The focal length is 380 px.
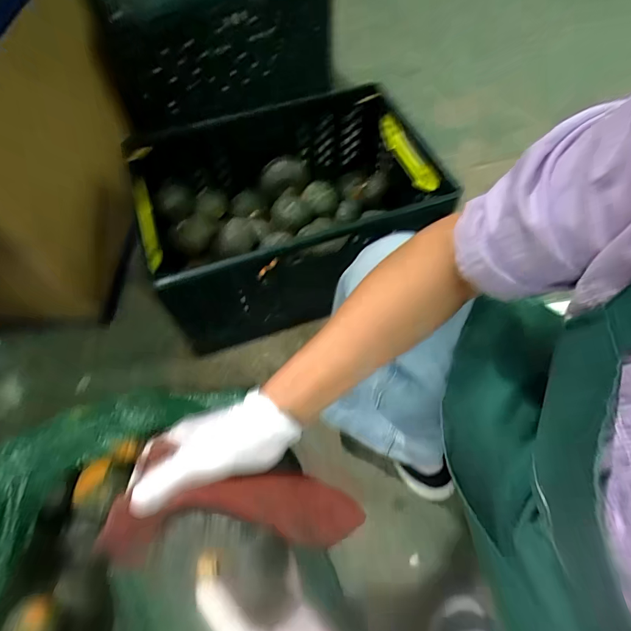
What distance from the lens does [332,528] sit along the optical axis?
38.5 cm

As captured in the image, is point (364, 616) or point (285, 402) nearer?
point (285, 402)

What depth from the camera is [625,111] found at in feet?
0.668

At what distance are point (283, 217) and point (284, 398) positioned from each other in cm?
66.5

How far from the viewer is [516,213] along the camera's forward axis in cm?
25.9

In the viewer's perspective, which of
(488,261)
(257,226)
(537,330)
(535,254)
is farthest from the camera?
(257,226)

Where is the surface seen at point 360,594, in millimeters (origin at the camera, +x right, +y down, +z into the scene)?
(70, 434, 593)

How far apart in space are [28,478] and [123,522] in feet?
1.382

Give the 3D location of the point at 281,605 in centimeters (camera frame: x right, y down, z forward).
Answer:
(-2.8, 23.8, 31.3)

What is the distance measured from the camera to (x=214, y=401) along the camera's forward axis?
2.422 feet

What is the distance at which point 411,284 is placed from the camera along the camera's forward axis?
1.101 feet

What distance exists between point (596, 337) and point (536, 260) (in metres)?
0.063

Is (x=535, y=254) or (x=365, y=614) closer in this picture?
(x=535, y=254)

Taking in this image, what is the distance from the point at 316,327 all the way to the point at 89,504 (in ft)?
1.730

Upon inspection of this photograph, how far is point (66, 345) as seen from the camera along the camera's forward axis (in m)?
0.926

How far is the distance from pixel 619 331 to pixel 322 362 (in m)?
0.210

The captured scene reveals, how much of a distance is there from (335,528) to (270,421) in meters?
0.157

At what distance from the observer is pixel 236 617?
281 mm

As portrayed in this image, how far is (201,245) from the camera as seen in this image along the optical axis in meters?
0.884

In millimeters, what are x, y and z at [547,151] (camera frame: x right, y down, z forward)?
(152, -107, 250)

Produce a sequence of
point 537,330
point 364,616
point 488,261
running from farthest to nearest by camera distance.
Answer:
point 364,616
point 537,330
point 488,261

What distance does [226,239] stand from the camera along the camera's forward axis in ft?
2.804

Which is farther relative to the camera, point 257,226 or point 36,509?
point 257,226
